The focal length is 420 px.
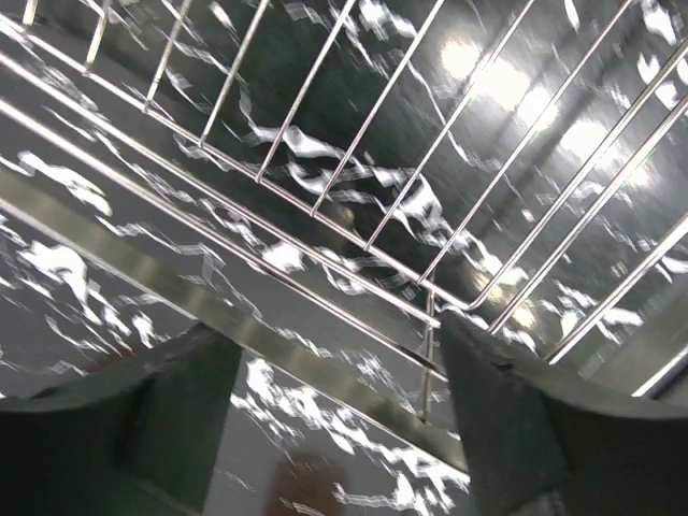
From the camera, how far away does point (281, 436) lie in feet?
0.89

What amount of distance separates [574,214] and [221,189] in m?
0.18

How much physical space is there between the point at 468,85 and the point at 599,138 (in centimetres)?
6.5

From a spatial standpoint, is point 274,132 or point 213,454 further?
point 274,132

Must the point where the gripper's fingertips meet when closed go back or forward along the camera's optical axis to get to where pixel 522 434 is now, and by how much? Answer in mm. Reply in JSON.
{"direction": "back", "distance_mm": 67}

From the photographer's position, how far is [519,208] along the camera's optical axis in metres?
0.21

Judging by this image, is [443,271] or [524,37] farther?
[443,271]

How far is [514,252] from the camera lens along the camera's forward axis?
0.701ft

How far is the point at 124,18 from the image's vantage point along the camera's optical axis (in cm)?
20.1

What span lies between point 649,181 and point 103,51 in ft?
0.90

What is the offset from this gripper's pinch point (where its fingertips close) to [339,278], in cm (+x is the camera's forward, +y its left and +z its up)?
(8.2, 0.2, 1.0)

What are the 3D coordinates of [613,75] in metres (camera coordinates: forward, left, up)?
(0.183, -0.118, 0.082)

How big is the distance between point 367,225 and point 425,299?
2.04 inches

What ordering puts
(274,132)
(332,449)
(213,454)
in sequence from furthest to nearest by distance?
(332,449), (274,132), (213,454)

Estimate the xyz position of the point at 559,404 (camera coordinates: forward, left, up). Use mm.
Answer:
(69, -36, -24)

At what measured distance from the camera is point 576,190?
0.20 meters

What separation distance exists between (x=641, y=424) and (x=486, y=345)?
0.06 metres

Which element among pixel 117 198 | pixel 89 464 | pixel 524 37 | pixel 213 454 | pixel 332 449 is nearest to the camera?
pixel 89 464

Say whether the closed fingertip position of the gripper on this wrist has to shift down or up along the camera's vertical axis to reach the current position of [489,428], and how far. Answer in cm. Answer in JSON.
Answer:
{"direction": "down", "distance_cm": 2.1}

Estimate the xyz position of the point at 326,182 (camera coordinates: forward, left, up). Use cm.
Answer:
(21.5, 1.0, 4.1)

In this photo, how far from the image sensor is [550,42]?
18.2cm

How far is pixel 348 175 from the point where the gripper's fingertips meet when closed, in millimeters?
89

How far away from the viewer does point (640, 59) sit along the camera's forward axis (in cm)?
17.9

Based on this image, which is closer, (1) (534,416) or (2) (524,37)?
(1) (534,416)

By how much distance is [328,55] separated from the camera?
0.20m

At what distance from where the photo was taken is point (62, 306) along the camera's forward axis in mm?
262

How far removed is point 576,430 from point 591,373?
199 millimetres
